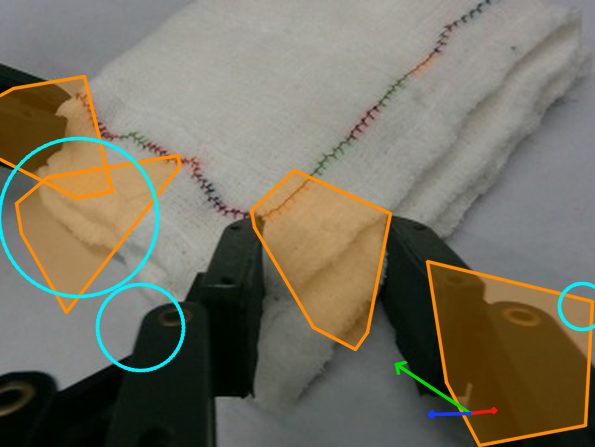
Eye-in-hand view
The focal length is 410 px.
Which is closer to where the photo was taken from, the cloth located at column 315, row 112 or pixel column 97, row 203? The cloth located at column 315, row 112
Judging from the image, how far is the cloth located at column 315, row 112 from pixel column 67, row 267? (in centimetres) 9.9 centimetres
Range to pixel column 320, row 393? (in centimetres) 10.1 centimetres
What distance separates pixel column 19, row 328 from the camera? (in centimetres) 12.9 centimetres
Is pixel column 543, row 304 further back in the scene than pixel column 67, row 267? Nope
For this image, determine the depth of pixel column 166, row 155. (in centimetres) 11.9 centimetres
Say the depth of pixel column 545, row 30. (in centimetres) 11.2 centimetres
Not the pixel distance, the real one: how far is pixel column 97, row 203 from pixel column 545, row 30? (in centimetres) 14.3 centimetres
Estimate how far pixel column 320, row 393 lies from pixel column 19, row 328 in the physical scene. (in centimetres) 10.0 centimetres
